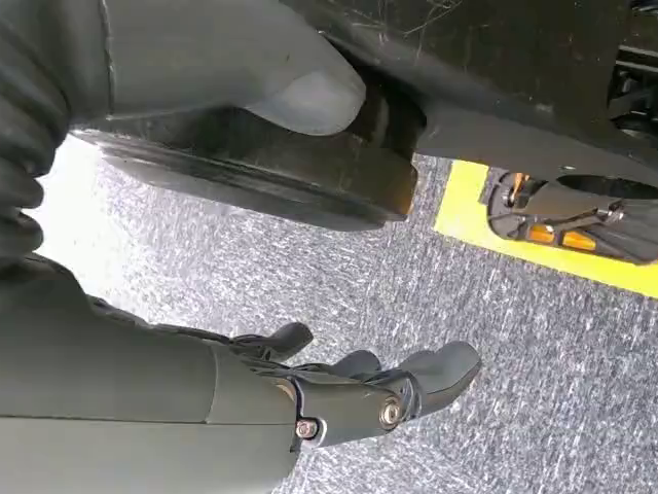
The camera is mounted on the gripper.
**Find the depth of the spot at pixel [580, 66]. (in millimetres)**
173 mm

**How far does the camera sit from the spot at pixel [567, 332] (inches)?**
23 in

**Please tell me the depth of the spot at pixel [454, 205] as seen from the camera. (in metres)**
0.74 m

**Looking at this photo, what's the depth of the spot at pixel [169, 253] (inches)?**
57 in

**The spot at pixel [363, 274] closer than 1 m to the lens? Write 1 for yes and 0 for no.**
1

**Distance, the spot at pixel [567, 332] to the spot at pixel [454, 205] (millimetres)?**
268 mm

